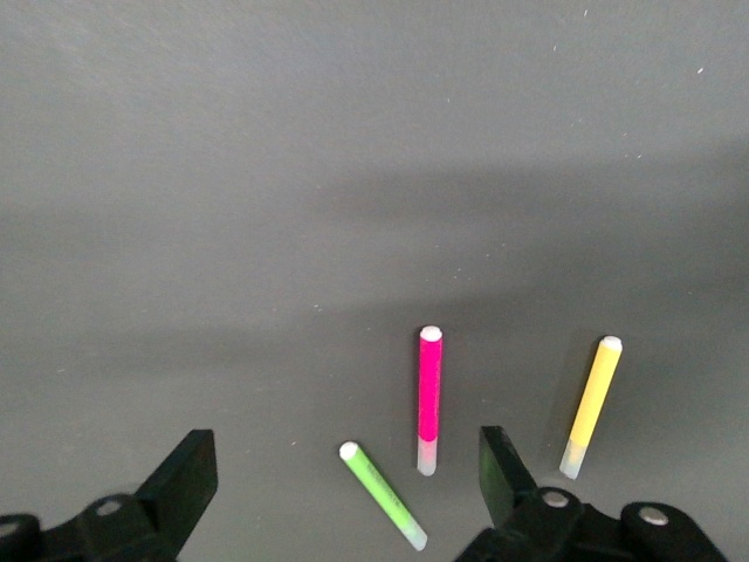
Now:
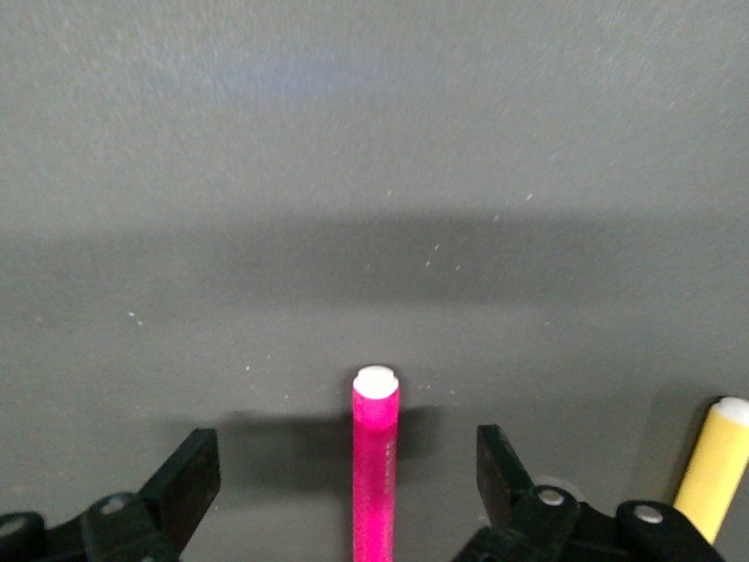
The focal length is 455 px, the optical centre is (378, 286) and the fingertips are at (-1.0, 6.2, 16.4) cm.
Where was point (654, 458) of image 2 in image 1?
[566, 390]
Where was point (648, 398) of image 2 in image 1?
[565, 343]
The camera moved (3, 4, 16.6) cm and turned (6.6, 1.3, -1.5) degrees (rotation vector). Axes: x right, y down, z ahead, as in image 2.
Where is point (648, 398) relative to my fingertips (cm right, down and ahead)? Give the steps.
In image 1: (565, 343)
Lens distortion: small
Corrected for the turn = (565, 343) rotated by (-6.6, -1.3, 1.5) degrees = (555, 401)
Shift in x = 555 - 648 = -93 px
Pixels from centre = 555 - 378 = 177 px
Depth = (focal length × move right - pixels from centre × move ahead) / shift = (455 × 3 - 177 × 16.6) / (-93) = (1365 - 2938.2) / (-93) = -1573.2 / (-93) = 16.9 cm
Right of the camera ≈ 10.1 cm
Down from the camera ≈ 4.3 cm
From the fingertips = (right, down, depth) - fingertips = (10.1, 4.3, 16.9) - (-1.0, 6.2, 16.4) = (11.1, -1.9, 0.5) cm
Would closing now pinch that exact spot? no
